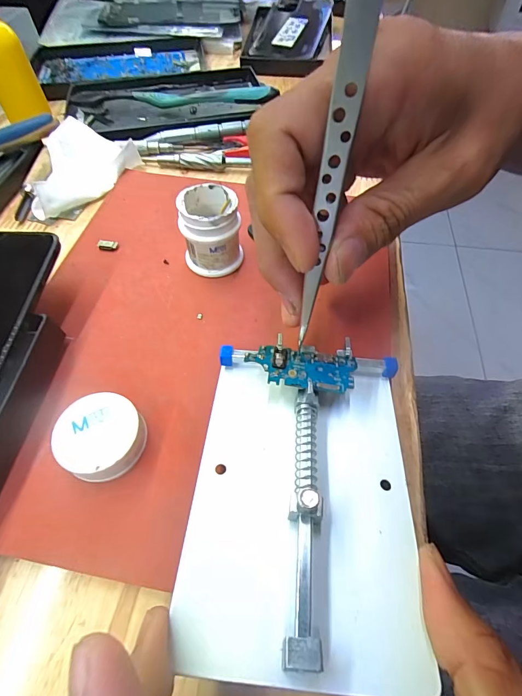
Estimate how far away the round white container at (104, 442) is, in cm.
15.3
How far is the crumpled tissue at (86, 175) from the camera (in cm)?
26.6
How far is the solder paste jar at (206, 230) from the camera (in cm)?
20.6
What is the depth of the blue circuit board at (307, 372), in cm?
15.8
